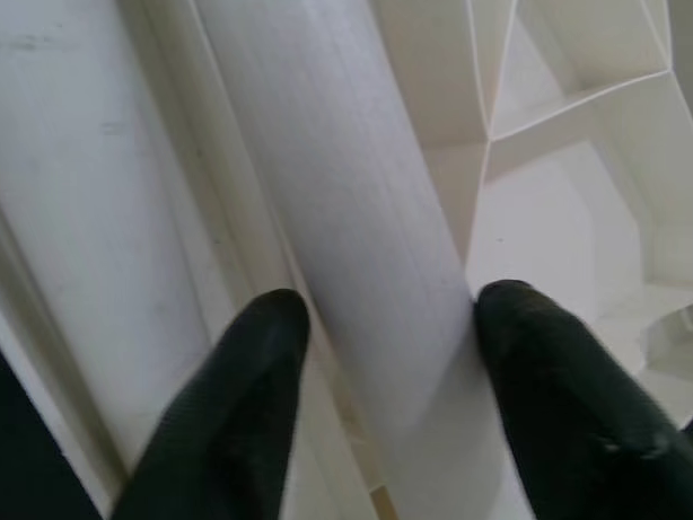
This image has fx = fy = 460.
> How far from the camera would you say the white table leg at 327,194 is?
84 mm
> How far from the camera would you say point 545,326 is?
74 mm
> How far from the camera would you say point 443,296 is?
88 mm
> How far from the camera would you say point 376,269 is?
86 mm
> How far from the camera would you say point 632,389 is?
62 mm
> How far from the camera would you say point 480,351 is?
91 mm
